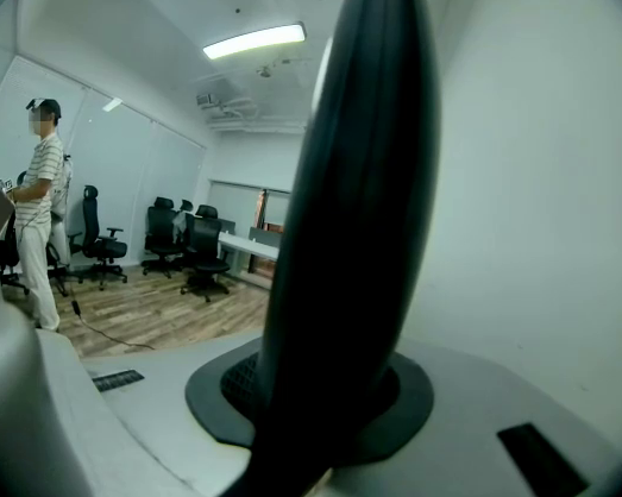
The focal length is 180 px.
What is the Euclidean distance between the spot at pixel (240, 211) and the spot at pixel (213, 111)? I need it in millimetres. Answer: approx. 2011 mm
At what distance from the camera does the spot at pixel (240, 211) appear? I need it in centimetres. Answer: approx. 314.4 cm
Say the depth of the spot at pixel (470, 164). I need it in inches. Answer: approx. 28.5 in
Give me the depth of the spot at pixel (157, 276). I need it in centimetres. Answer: approx. 215.8 cm
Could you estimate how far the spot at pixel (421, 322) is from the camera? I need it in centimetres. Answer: approx. 101.8 cm
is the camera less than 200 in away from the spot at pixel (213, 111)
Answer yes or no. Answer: yes
